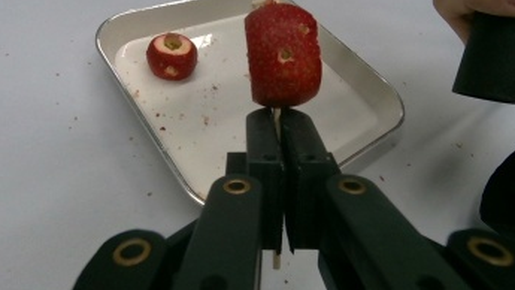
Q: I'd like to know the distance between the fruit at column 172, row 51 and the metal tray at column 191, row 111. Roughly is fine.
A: 4 centimeters
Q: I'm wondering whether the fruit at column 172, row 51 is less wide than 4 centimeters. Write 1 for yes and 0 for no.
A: 1
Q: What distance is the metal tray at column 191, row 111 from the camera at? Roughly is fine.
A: 18 centimeters
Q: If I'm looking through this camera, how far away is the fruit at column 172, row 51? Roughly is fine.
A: 18 centimeters
